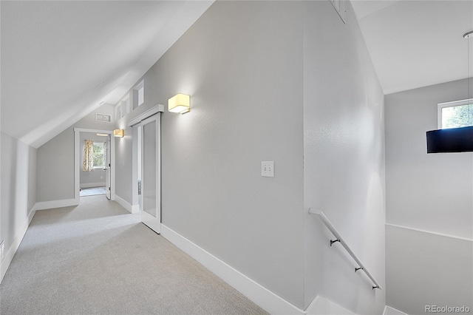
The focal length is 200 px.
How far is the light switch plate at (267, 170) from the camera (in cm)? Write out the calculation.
Edge pixels: (267, 160), (267, 177)
Real size ≈ 13.7 cm
Size in pixels = 177 - 160 = 17 px
Depth = focal length * real size / size in pixels = 200 * 13.7 / 17 = 161.2 cm
